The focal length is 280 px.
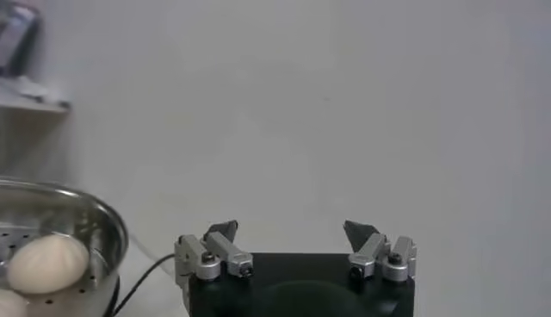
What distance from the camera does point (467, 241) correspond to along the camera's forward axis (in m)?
0.344

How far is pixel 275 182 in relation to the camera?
483 millimetres

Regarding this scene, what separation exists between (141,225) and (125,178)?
0.132m

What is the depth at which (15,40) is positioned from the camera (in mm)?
893

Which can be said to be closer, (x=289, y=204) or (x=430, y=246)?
(x=430, y=246)

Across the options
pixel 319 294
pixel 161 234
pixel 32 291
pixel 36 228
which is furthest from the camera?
pixel 161 234

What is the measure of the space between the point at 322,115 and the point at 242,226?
0.814 feet

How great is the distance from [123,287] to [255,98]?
1.472 ft

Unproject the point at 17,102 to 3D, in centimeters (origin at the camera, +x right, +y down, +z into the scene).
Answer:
(-70.5, -15.3, 75.6)

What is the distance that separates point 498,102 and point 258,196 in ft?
1.202

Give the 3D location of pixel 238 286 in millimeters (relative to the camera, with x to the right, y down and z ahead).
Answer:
(-19, 61, 136)

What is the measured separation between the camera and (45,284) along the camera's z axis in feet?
1.032

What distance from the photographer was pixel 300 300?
12.4 centimetres

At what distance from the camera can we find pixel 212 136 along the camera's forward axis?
1.834ft

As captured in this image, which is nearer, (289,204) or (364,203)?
(364,203)

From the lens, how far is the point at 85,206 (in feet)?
1.293

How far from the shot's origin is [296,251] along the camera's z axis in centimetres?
46.5

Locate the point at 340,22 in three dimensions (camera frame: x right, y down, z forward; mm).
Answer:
(94, -207, 425)

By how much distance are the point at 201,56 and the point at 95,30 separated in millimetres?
445

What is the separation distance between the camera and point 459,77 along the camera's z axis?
0.347m

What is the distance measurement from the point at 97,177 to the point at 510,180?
0.907 m

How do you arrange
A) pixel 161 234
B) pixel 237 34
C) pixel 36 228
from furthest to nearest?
1. pixel 161 234
2. pixel 237 34
3. pixel 36 228

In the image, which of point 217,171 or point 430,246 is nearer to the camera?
point 430,246
